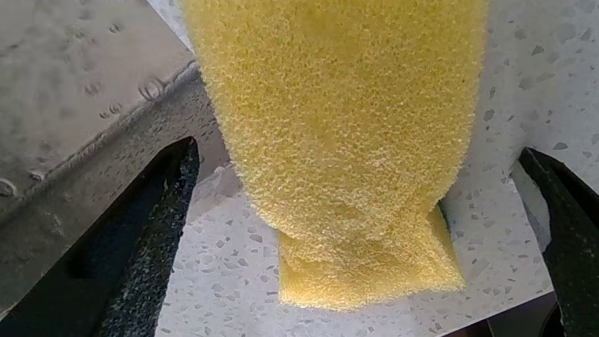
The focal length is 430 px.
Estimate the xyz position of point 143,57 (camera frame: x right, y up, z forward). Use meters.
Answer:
(-0.109, 0.078, 0.302)

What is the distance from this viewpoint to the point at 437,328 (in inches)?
6.07

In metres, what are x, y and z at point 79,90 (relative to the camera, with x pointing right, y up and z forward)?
(-0.156, 0.055, 0.309)

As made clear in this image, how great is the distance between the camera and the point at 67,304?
0.069 meters

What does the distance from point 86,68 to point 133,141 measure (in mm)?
58

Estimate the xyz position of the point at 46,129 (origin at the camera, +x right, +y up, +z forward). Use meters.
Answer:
(-0.186, 0.028, 0.321)

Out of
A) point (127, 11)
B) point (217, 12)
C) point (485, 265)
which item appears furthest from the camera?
point (127, 11)

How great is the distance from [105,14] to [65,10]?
0.025 m

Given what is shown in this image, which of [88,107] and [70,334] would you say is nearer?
[70,334]

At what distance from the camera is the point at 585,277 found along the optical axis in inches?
3.13

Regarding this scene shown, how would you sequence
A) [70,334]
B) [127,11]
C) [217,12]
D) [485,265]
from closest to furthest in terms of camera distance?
[70,334] < [217,12] < [485,265] < [127,11]

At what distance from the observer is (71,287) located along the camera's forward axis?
0.235ft

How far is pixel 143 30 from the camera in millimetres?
296

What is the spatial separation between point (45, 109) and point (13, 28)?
0.056 m

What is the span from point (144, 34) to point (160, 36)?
1.1cm

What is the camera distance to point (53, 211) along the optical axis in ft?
1.137

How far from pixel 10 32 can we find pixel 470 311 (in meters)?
0.326

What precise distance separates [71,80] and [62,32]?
1.27 inches

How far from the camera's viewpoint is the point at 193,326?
0.163 m

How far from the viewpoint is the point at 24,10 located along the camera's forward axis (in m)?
0.287

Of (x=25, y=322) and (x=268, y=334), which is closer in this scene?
(x=25, y=322)

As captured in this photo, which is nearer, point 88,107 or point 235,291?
point 235,291

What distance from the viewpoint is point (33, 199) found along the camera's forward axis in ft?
1.136
